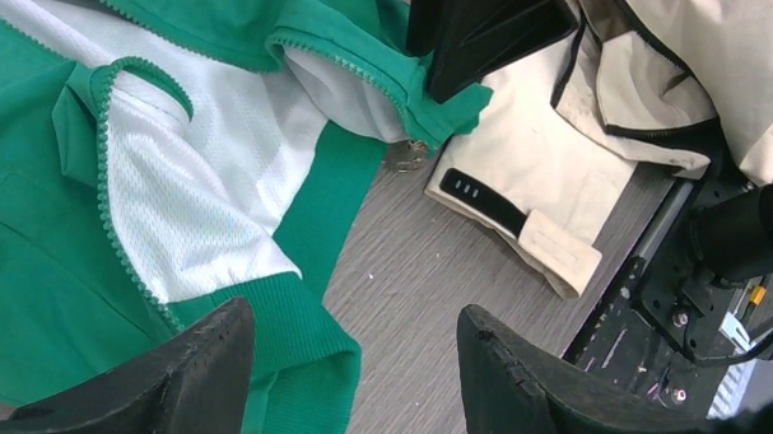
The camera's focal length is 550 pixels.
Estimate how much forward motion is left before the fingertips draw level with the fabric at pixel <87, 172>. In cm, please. 7.4
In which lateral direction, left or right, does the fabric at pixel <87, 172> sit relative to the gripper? left
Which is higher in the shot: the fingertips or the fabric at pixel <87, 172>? the fabric at pixel <87, 172>
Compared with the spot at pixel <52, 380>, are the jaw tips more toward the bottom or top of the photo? top
